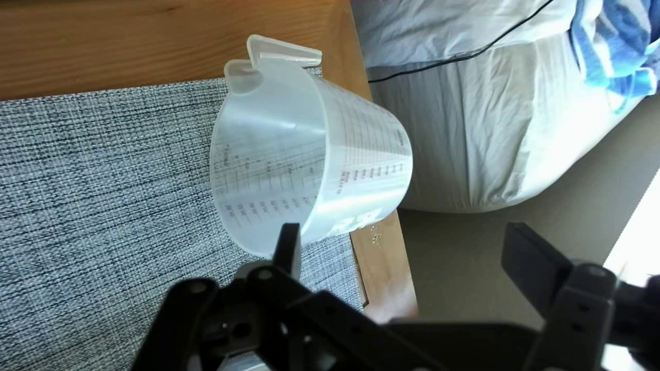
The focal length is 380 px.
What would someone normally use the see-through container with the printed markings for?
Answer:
It is used for measuring and pouring liquids or other ingredients.
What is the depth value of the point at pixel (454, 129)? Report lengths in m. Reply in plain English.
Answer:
Roughly 0.632 meters from the viewpoint.
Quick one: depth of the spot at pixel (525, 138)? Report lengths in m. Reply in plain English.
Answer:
Its depth is about 0.602 meters.
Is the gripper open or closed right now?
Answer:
Open
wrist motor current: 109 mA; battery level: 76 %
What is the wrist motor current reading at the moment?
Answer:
109 mA
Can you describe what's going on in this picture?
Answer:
A translucent plastic measuring cup lies on its side on a grey woven mat, near the edge of a wooden surface. Black gripper fingers reach in from the bottom of the view. Beyond the edge there is white fabric with a dark cable across it and a blue and white cloth.
